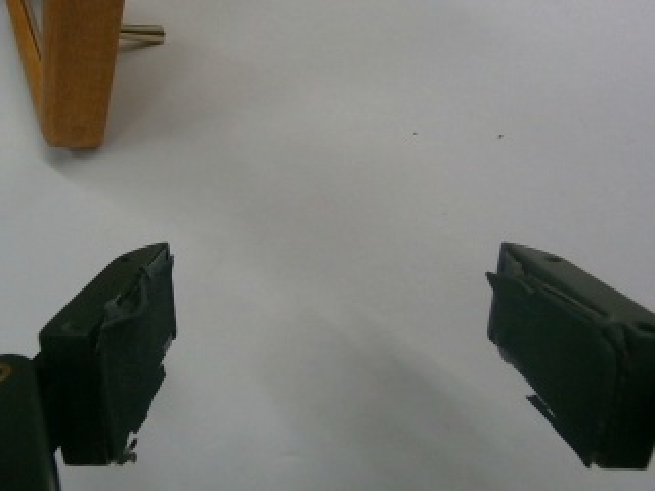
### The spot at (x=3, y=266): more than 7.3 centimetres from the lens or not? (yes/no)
yes

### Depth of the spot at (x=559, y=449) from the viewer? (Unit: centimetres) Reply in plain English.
12.1 centimetres.

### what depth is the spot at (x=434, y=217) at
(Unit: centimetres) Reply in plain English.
It's about 16.0 centimetres away.

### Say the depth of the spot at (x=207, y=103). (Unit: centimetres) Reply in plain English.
Maybe 18.7 centimetres.

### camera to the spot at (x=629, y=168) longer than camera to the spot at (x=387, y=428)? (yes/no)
yes

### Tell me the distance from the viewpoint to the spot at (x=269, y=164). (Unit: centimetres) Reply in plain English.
17.0 centimetres or so.

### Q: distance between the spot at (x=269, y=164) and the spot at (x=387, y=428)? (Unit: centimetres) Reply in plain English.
About 10.2 centimetres, straight-line.

